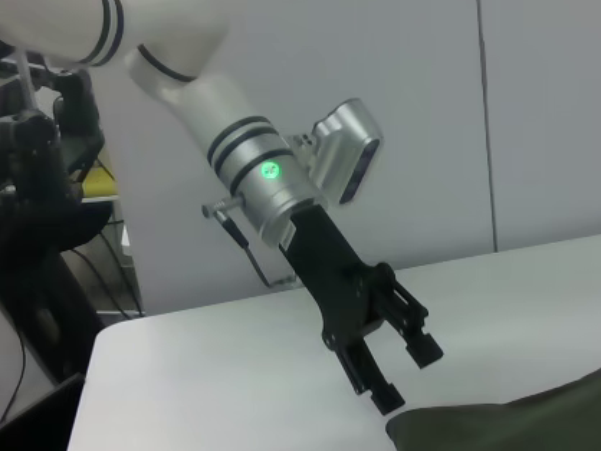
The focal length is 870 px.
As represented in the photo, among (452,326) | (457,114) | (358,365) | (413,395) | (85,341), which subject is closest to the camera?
(358,365)

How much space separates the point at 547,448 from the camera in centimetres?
54.9

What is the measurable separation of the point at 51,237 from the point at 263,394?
4.180ft

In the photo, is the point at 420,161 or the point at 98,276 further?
the point at 98,276

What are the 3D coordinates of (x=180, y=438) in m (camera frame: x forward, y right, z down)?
(0.688, -0.094, 0.168)

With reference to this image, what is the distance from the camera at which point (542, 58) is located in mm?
888

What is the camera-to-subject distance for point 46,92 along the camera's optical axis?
2.23m

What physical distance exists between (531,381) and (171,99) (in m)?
0.35

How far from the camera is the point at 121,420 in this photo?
2.410ft

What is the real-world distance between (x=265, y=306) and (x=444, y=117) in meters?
0.27

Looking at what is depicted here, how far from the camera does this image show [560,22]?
875 millimetres

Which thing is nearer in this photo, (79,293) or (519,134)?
(519,134)

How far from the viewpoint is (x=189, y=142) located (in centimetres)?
90.1

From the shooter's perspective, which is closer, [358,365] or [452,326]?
[358,365]

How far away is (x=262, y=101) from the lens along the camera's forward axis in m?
0.89

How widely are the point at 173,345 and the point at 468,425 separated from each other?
366mm

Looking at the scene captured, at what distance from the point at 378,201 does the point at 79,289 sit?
1.31m

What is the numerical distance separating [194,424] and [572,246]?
0.46 metres

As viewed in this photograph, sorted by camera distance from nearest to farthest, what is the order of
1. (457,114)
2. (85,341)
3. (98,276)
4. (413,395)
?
(413,395) < (457,114) < (85,341) < (98,276)

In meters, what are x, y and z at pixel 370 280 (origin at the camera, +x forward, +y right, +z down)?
(0.583, 0.047, 0.037)

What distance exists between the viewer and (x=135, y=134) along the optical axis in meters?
0.90

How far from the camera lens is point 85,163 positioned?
6.872ft

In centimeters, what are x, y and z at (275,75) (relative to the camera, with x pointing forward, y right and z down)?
(87.8, -2.5, -15.1)
